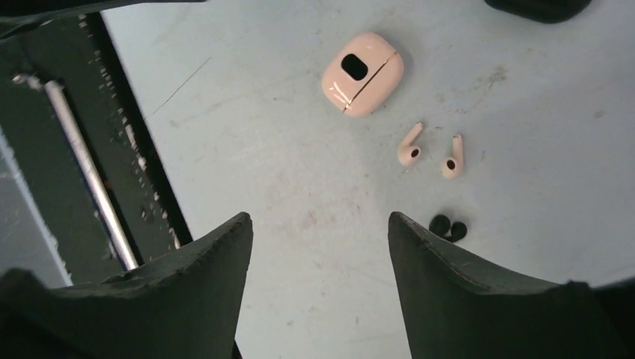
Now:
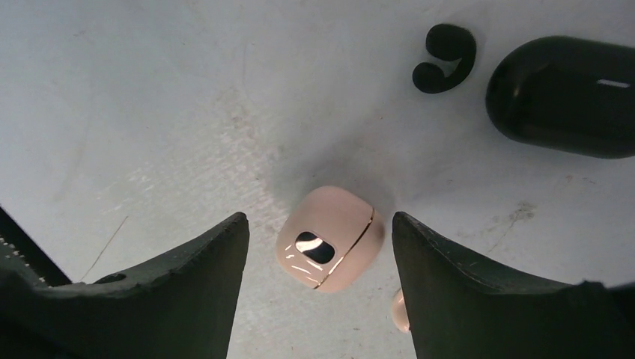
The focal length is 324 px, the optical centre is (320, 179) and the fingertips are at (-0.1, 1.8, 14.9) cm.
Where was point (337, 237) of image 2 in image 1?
[370, 61]
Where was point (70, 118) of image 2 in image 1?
out of view
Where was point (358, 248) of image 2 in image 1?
[383, 73]
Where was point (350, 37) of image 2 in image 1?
out of view
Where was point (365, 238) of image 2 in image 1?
[389, 67]
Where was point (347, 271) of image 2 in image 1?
[372, 93]
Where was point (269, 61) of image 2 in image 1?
out of view
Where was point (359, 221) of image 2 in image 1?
[385, 55]
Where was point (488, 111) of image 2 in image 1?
out of view
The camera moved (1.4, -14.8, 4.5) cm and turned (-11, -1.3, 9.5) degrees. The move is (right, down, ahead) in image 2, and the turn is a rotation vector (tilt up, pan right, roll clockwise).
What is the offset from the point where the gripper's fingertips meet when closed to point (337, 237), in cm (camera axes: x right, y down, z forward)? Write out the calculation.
Same point in image 1: (370, 61)
Lens distortion: small
Corrected for the turn = (370, 61) rotated by (11, 1.3, -9.5) degrees = (355, -24)
Parallax in y = -24 − 237 = -261 px
Pixels from centre = -24 − 179 = -203 px
Depth = (focal length × move down − pixels from centre × move ahead) / parallax = (324 × (-14.8) − (-203) × 4.5) / (-261) = (-4795.2 − (-913.5)) / (-261) = -3881.7 / (-261) = 14.9 cm
Right of the camera = (x − centre x) × depth / focal length = (337 − 320) × 14.9 / 324 = 0.8 cm
Down from the camera = (y − centre y) × depth / focal length = (237 − 179) × 14.9 / 324 = 2.7 cm
Offset = (right, down, depth) − fingertips = (0.8, 2.7, 14.9) − (-0.1, 1.8, 14.9) = (0.9, 0.9, 0.0) cm
Would closing now pinch that exact spot? yes
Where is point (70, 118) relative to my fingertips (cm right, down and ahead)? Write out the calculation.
Same point in image 1: out of view, so can't triangulate
Depth ≈ 16.6 cm
Right of the camera ≈ -13.0 cm
Down from the camera ≈ -3.2 cm
Offset = (right, down, depth) − fingertips = (-13.0, -3.2, 16.6) − (-0.1, 1.8, 14.9) = (-12.9, -5.0, 1.7) cm
Would closing now pinch that exact spot? no
